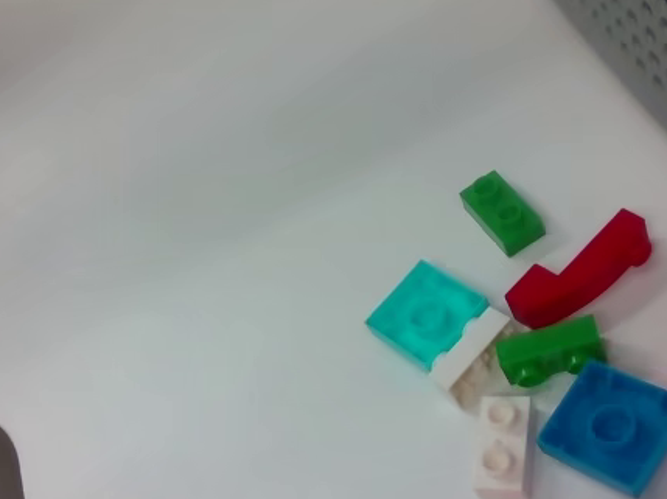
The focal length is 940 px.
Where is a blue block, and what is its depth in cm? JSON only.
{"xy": [616, 425], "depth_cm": 28.2}
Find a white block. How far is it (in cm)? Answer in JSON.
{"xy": [506, 417], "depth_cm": 29.8}
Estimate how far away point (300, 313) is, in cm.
37.2
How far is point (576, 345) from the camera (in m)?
0.298
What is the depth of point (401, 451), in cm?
32.1
